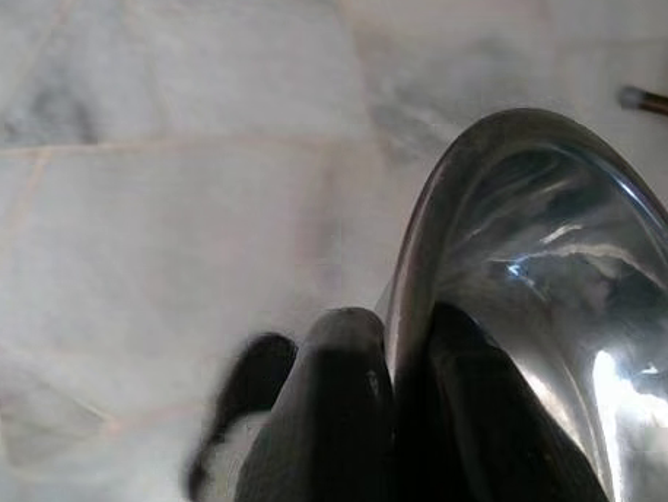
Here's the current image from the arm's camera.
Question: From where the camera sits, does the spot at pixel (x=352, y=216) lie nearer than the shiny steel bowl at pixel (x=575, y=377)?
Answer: Nope

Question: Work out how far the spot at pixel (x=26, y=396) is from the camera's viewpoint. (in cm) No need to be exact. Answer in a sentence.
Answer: The range from the camera to the spot at pixel (x=26, y=396) is 59 centimeters.

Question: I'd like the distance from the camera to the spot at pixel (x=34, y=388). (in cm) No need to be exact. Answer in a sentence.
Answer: From where the picture was taken, the spot at pixel (x=34, y=388) is about 59 centimeters away.

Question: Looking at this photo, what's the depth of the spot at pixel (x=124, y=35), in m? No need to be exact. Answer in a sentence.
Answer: The spot at pixel (x=124, y=35) is at a depth of 0.65 meters.

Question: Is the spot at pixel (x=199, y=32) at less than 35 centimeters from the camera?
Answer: Nope

